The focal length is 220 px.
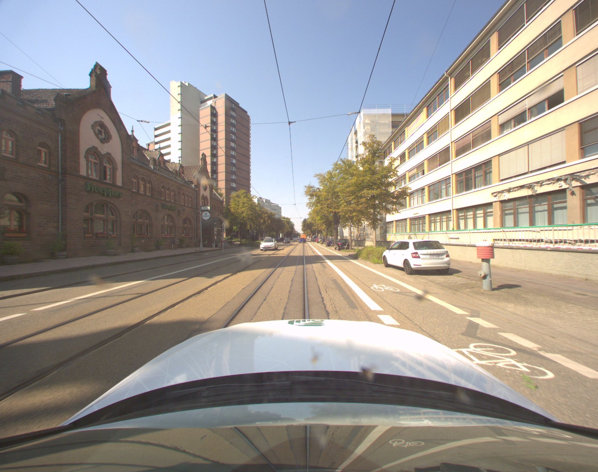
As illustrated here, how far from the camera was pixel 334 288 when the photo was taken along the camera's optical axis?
6.65 m

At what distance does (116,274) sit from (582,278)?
17762 millimetres

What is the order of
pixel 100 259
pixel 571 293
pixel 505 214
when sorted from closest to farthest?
pixel 571 293 → pixel 100 259 → pixel 505 214

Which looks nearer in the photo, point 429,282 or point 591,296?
point 591,296

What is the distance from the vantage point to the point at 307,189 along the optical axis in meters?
33.6

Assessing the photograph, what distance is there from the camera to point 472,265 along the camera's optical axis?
10.9 meters

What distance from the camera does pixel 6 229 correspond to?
452 inches

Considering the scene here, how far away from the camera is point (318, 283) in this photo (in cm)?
745

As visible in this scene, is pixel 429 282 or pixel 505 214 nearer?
pixel 429 282

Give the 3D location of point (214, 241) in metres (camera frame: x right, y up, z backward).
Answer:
(-12.43, -0.92, -31.44)

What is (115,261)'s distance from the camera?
13.6 meters

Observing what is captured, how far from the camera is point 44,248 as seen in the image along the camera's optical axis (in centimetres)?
1296

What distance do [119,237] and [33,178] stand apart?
6284 millimetres

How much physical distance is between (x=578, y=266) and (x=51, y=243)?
2468 cm

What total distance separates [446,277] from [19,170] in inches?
841

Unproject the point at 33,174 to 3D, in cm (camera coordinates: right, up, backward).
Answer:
(-1503, 334, -1248)

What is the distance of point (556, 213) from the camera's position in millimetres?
16488

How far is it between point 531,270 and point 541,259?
0.61 metres

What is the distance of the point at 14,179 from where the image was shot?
458 inches

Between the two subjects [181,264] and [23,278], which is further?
[181,264]

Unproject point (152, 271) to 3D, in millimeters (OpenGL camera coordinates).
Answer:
(-7609, -1847, -11310)

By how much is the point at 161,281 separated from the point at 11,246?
32.3 ft

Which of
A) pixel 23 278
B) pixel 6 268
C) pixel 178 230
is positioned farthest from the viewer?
pixel 178 230
